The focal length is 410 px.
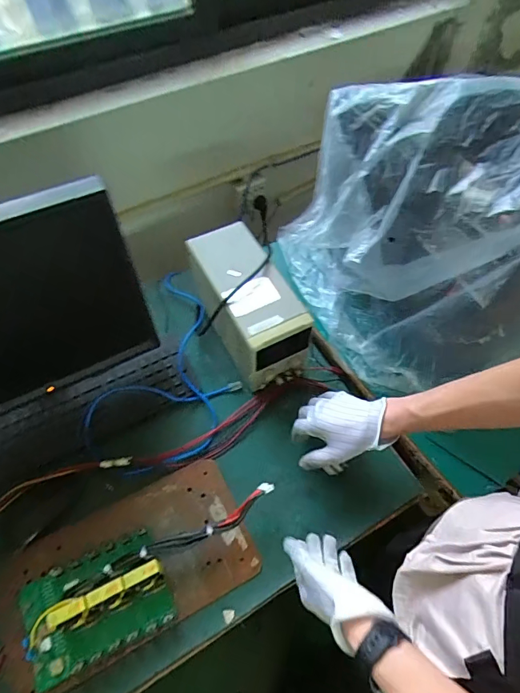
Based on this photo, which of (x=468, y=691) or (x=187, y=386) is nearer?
(x=468, y=691)

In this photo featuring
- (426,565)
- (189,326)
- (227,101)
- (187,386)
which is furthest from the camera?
(227,101)

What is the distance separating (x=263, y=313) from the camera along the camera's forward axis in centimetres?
62.9

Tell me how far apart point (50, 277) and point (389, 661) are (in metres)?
0.626

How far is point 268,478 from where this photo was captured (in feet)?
2.172

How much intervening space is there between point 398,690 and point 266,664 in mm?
1037

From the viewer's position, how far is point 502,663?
0.357m

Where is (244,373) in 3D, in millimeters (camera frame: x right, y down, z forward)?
(-27, 48, 732)

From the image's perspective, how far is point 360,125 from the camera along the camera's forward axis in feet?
1.942

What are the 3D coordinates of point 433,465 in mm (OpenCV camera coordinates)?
(274, 188, 652)

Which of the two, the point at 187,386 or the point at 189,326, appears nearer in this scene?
the point at 187,386

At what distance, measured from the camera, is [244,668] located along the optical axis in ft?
3.911

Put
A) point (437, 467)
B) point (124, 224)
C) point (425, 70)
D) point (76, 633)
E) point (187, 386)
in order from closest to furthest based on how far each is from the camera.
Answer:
point (76, 633) < point (437, 467) < point (187, 386) < point (124, 224) < point (425, 70)

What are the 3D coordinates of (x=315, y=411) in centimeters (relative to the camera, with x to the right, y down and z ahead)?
(8.0, 9.4, 59.8)

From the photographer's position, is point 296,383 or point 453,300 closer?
point 453,300

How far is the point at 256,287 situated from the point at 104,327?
26.0cm

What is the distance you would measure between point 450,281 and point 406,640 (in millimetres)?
423

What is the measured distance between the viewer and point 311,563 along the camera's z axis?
0.486 m

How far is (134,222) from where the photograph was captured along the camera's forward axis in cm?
104.5

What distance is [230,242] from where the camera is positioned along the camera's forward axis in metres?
0.707

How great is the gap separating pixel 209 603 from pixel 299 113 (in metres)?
1.093

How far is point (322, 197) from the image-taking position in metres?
0.645

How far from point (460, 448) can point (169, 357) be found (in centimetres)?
51.1
